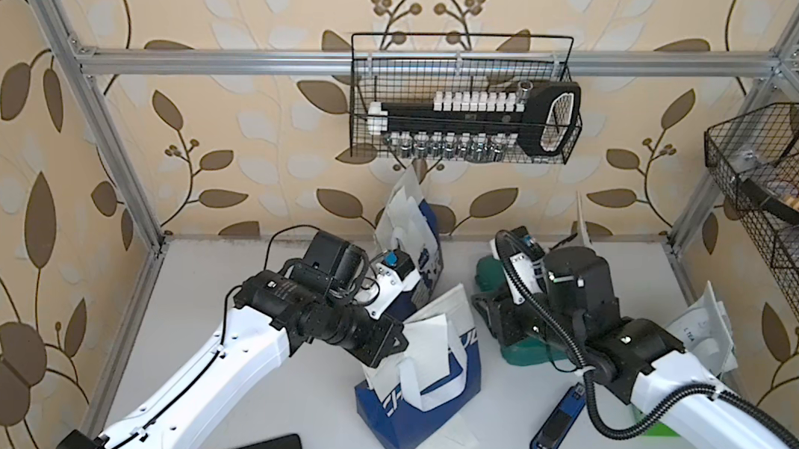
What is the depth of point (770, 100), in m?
0.954
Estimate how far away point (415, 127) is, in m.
0.880
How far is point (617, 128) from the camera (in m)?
1.047
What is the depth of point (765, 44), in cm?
91.7
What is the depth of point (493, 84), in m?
0.958
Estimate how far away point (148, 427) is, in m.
0.453
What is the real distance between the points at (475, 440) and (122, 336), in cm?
73.6
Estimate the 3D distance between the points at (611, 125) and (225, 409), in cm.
90.0
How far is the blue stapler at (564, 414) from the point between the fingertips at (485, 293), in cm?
28.1
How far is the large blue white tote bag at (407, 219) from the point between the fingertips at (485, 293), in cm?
26.6
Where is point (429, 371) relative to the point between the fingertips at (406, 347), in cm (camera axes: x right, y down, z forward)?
3.3, 3.6, 0.8
